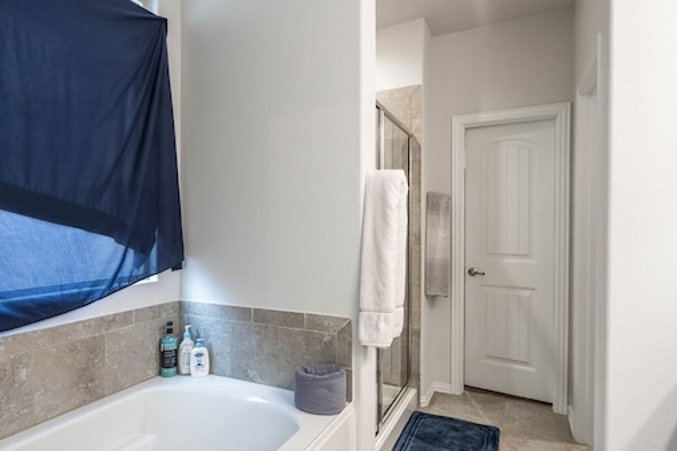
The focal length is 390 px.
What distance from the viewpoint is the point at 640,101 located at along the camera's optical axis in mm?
1534

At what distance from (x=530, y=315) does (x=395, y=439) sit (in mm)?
1381

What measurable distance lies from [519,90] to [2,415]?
11.1ft

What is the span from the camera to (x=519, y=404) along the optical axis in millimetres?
2846

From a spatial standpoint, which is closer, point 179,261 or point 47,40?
point 47,40

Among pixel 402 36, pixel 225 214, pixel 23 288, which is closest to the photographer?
pixel 23 288

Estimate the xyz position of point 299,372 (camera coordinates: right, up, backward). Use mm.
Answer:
(-165, -606, -1583)

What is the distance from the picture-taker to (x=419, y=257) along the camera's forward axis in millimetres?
2843

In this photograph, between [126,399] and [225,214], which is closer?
[126,399]

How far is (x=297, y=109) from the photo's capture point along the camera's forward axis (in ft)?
5.73

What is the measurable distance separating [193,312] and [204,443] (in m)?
0.62

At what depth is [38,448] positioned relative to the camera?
130 centimetres

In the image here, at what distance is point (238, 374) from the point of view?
1864 mm

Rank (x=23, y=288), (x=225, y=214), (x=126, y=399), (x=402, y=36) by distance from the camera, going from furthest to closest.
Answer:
(x=402, y=36)
(x=225, y=214)
(x=126, y=399)
(x=23, y=288)

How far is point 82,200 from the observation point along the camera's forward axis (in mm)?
1491

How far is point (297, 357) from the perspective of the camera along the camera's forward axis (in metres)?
1.74

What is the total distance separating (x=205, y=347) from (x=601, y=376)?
176cm

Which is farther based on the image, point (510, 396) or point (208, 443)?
point (510, 396)

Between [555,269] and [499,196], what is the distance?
0.65 metres

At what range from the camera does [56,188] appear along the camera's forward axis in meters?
1.40

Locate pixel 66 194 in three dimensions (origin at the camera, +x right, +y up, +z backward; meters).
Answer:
(-1.04, 0.12, -1.43)

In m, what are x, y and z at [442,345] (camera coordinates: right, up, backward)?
(0.80, -0.94, -3.05)

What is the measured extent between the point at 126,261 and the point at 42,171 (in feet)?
1.57
